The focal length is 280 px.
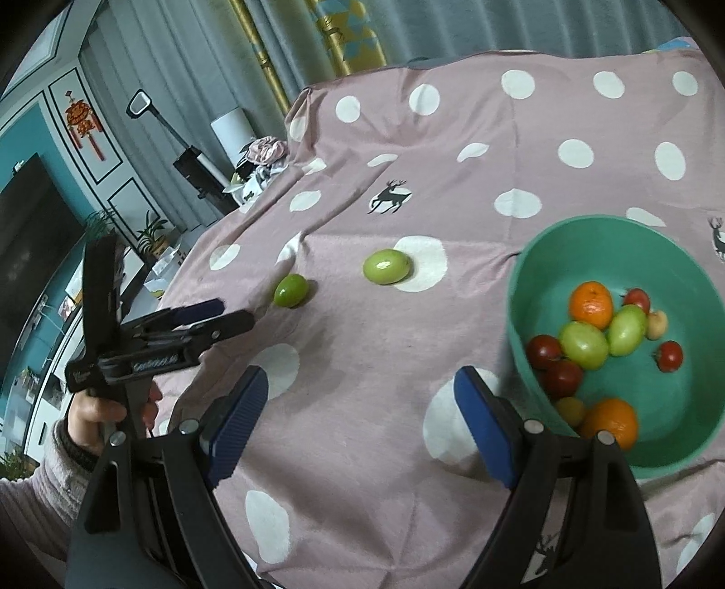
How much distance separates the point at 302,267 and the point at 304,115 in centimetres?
48.7

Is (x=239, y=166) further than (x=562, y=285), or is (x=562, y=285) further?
(x=239, y=166)

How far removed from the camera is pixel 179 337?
156 mm

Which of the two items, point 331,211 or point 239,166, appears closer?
point 331,211

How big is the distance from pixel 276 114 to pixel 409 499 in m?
1.45

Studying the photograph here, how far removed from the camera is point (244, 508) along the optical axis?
164 mm

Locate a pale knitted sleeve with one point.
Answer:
(43, 480)

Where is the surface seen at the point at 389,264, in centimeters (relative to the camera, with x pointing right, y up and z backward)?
(2.5, 3.3, -28.9)

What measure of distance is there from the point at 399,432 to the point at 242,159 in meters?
0.91

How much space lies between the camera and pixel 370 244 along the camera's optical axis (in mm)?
326

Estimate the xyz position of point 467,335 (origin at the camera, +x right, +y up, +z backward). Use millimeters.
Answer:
(84, -32, -215)

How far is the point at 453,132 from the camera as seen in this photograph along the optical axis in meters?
0.47

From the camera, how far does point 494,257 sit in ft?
0.81

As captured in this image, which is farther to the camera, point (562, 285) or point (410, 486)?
point (562, 285)

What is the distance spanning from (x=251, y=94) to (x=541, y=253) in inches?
54.78

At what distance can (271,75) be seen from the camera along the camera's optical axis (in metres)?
0.86

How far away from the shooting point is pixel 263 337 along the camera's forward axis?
313 millimetres

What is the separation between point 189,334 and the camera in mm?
161
